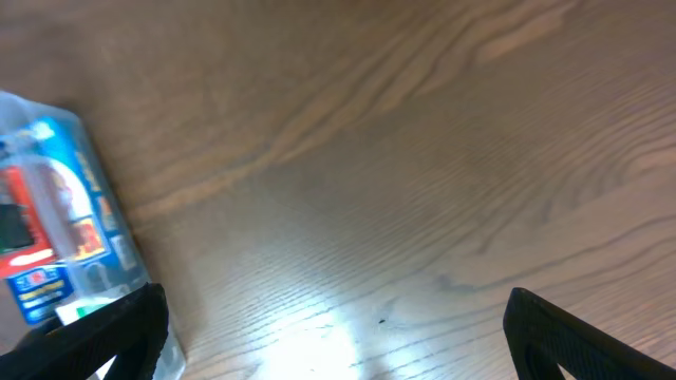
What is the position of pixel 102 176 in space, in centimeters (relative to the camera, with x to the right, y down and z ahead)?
(-23.0, -1.2, 33.7)

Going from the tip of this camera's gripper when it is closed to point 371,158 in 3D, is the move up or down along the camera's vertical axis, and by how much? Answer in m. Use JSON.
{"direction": "up", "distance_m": 0.065}

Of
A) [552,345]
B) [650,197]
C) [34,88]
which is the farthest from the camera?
[650,197]

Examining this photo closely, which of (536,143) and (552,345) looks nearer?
(552,345)

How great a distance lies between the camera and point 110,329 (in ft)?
0.237

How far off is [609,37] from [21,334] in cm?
68.4

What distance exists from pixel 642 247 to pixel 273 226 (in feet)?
1.312

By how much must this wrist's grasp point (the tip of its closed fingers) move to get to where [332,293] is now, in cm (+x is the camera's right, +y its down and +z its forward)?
(-0.3, 7.7, 26.8)

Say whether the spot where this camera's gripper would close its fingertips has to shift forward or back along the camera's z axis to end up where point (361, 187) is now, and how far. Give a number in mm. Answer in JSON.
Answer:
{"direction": "forward", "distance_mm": 259}

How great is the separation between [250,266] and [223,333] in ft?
0.259

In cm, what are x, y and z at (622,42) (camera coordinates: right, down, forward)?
(29.5, -15.0, 34.8)

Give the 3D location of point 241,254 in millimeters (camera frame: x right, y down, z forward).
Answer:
(-97, 69, 357)

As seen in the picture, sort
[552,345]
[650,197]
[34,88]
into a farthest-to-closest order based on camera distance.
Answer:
[650,197], [34,88], [552,345]

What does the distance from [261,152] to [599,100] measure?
354mm

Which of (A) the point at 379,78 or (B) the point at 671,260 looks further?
(B) the point at 671,260

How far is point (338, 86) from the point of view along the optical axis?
34.4 centimetres

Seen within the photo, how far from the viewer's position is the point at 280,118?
1.133ft

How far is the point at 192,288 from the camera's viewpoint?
1.175 feet

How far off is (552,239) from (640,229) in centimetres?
9.7

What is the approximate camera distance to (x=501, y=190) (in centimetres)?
35.9

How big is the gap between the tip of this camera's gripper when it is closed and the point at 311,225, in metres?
0.262

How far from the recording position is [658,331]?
0.379 metres

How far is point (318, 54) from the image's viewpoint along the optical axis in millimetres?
341

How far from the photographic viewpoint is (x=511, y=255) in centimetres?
36.5

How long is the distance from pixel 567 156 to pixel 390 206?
0.194 metres

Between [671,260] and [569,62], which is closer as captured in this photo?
[569,62]

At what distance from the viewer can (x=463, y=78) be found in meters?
0.347
